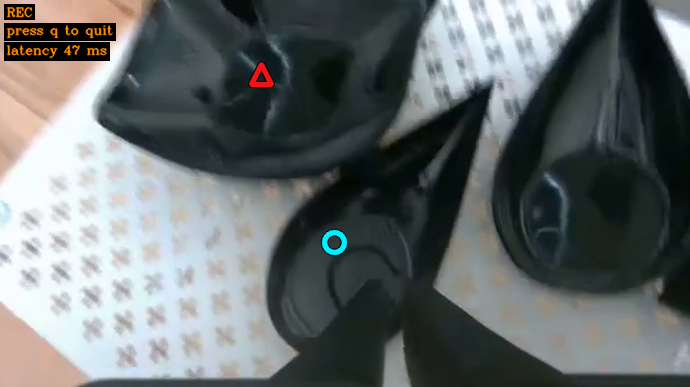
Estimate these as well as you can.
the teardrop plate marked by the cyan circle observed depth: 13 centimeters
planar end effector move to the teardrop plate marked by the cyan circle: left 2 centimeters, up 0 centimeters
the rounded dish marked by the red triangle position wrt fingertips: left 4 centimeters, up 6 centimeters, forward 3 centimeters
